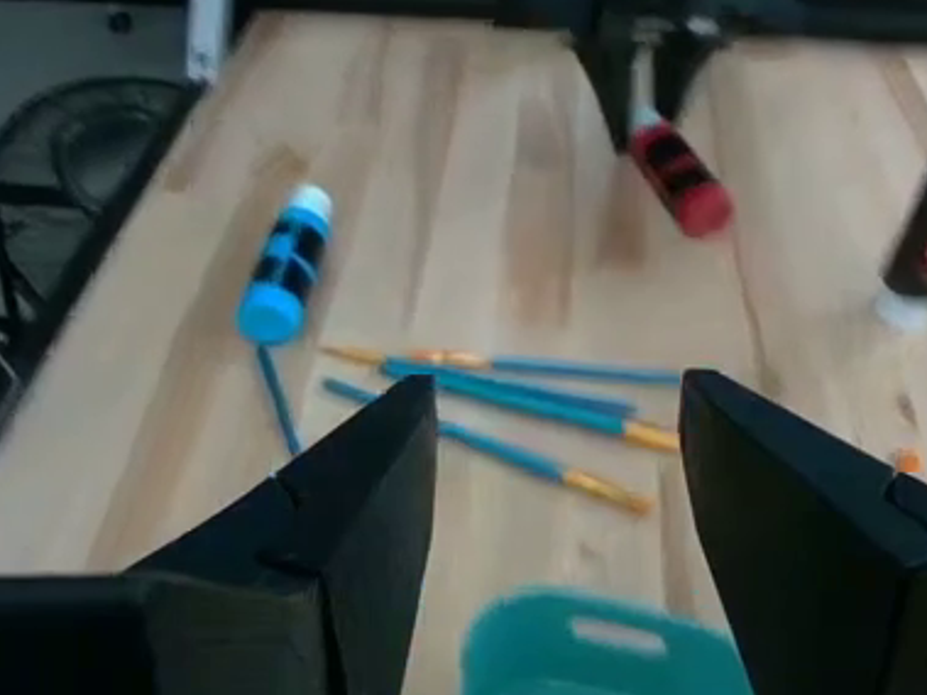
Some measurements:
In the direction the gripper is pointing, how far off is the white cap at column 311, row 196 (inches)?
Roughly 14.1 inches.
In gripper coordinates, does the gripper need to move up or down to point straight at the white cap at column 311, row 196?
It's down in the gripper's frame.
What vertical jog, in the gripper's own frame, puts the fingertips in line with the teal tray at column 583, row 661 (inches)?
It's 7.0 inches down in the gripper's frame.
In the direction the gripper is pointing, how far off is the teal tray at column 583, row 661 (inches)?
Roughly 5.0 inches.
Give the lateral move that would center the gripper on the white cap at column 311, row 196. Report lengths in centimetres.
12.2 centimetres to the left, approximately.
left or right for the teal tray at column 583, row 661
Right, no doubt.
